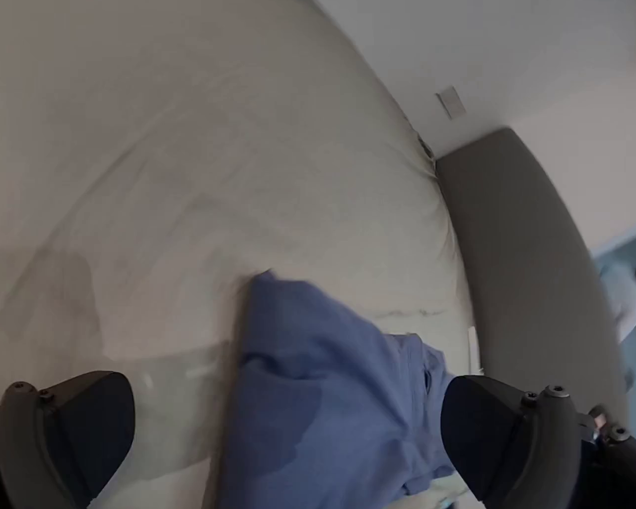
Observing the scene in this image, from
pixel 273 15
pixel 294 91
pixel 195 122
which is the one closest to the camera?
pixel 195 122

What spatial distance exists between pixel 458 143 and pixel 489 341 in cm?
105.1

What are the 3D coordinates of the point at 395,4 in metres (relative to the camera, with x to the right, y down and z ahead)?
(0.357, -1.033, 0.844)

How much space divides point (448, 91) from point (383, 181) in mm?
1093

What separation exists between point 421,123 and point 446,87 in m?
0.23

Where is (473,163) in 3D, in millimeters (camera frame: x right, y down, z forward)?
(819, -460, 1288)

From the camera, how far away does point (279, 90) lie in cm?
26.3

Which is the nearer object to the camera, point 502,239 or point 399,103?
point 502,239

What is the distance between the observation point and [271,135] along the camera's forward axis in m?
0.23

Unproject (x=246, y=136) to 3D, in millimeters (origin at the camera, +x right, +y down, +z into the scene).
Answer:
(-53, -89, 197)

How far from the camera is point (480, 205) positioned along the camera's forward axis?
114.1 cm

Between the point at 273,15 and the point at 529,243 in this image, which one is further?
the point at 529,243

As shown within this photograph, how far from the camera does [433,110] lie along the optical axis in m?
1.23

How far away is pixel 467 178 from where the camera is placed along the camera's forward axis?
1.27 metres

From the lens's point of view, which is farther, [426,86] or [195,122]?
[426,86]

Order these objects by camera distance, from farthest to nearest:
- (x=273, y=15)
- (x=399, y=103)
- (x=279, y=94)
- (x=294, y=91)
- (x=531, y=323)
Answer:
(x=399, y=103) > (x=531, y=323) > (x=273, y=15) > (x=294, y=91) > (x=279, y=94)

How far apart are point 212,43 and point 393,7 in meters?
1.15

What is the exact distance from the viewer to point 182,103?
0.15 metres

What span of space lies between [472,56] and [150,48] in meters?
1.41

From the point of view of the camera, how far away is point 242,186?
17.9 cm

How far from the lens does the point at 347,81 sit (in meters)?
0.52

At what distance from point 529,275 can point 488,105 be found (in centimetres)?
88.5

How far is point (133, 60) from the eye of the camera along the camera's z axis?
0.409 feet
